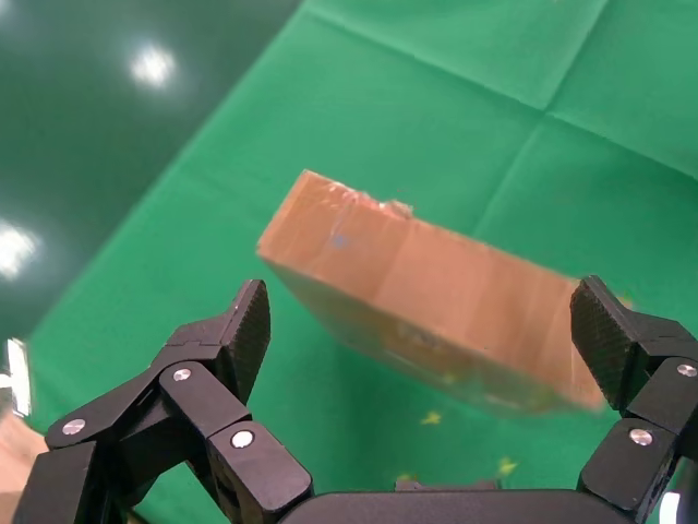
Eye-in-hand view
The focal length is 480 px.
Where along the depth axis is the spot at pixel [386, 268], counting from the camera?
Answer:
~232 millimeters
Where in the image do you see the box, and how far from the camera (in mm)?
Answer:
[429, 300], 226 millimeters
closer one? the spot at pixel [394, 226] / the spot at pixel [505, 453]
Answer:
the spot at pixel [394, 226]
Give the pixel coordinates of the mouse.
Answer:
This image doesn't seem to have a mouse in it.
